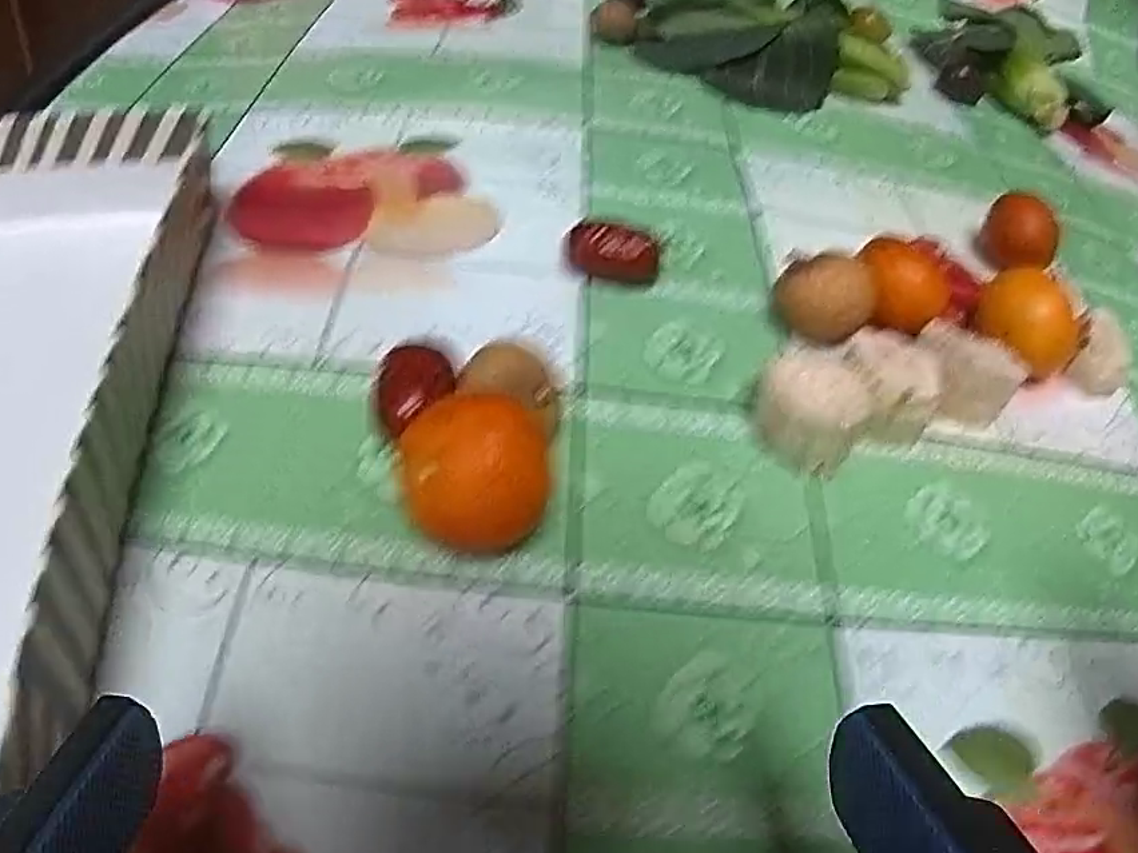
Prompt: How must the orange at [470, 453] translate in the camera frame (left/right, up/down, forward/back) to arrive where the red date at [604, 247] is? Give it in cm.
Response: right: 3.6; up: 6.2; forward: 6.8

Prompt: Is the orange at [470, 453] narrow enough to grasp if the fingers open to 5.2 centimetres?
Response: Yes

